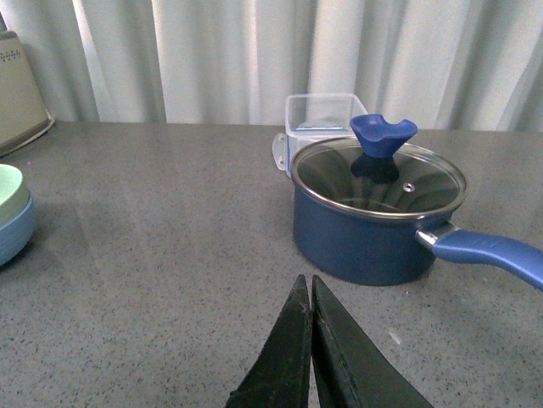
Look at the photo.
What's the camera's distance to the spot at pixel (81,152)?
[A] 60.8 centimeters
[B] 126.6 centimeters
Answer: A
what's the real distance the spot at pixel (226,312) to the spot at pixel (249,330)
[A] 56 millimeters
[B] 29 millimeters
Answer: B
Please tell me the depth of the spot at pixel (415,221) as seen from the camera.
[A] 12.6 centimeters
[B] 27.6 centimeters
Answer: B
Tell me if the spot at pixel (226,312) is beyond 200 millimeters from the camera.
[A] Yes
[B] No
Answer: A
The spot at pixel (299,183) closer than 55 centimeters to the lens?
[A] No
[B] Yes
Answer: B
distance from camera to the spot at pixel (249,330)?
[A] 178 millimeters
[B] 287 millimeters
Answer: B
